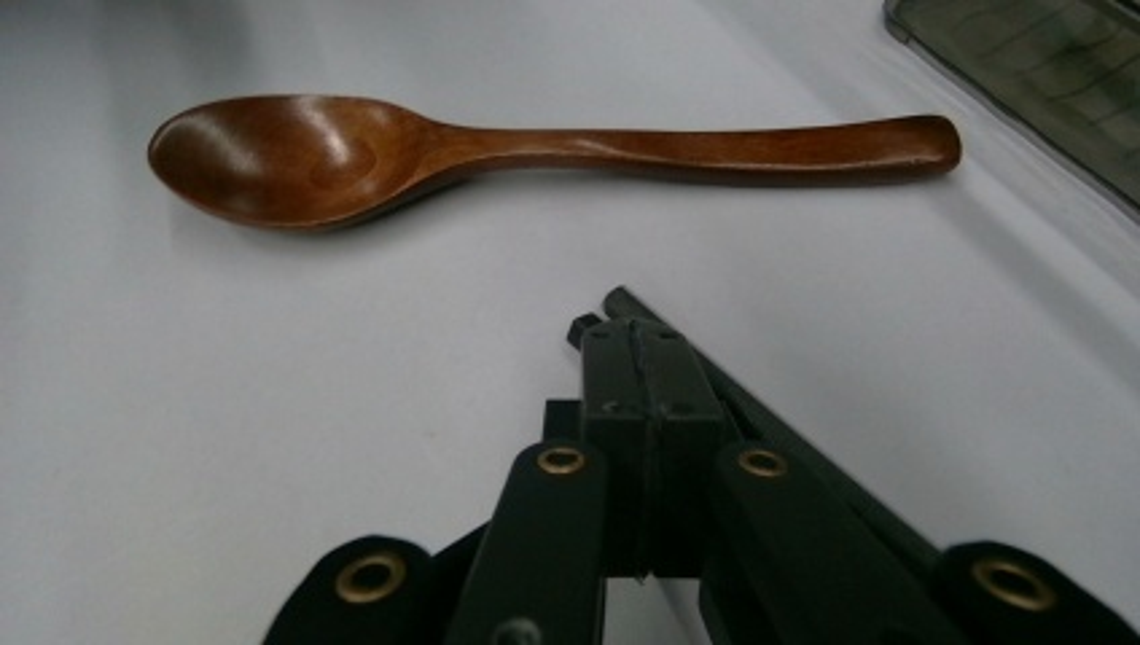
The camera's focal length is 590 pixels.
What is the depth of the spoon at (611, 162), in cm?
13.1
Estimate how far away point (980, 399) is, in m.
0.11
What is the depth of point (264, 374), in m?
0.12
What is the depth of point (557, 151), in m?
0.13
